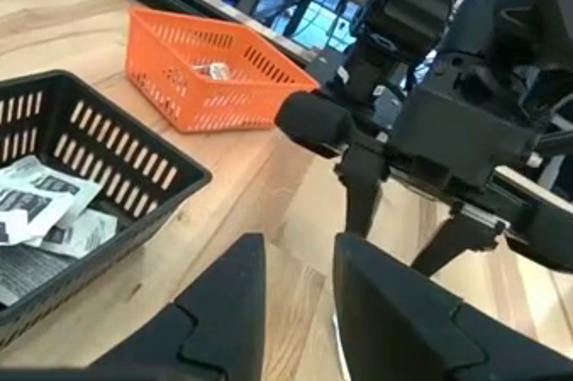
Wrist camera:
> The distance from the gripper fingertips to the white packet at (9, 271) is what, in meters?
0.182 m
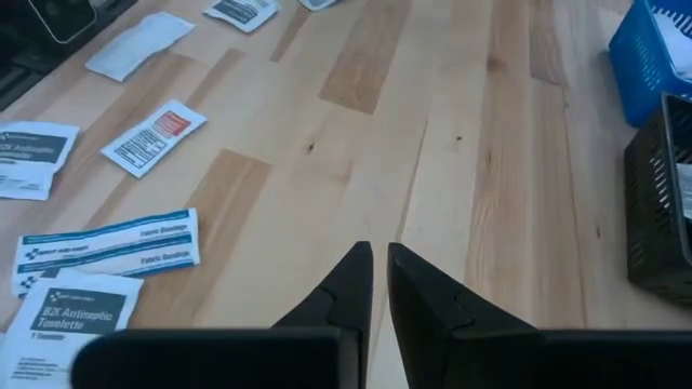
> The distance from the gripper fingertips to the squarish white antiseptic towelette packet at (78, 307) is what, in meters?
0.161 m
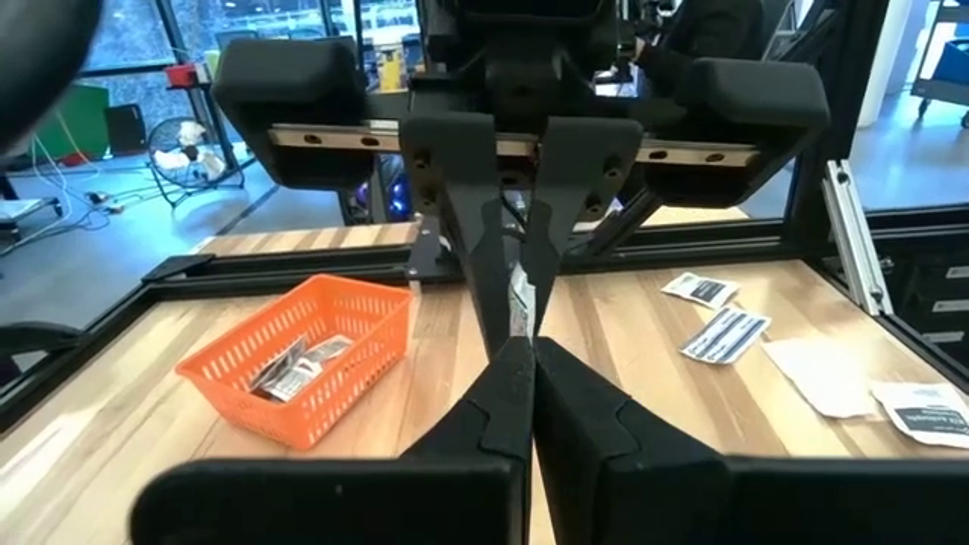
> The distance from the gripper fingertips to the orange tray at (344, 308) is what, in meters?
0.392 m
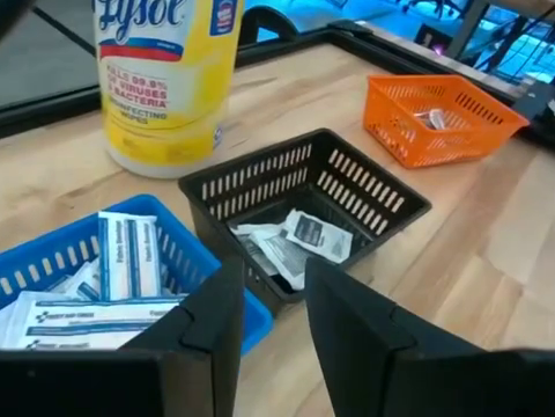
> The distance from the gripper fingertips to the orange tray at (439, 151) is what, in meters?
0.370 m
